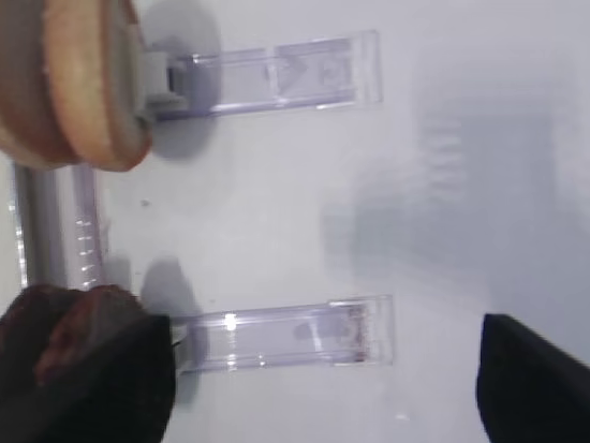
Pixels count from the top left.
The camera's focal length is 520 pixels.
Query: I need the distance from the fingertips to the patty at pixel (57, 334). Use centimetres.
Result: From the end effector fingertips to the patty at pixel (57, 334) it is 16.0 centimeters.
